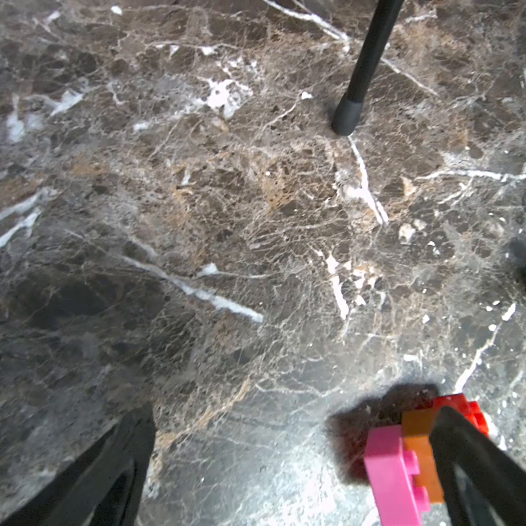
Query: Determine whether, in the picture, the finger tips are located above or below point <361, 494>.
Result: above
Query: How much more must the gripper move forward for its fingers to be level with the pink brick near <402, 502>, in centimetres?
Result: about 1.6 cm
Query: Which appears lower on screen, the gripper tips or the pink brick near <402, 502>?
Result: the pink brick near <402, 502>
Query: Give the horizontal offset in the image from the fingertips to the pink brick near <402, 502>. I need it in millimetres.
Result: 56 mm right
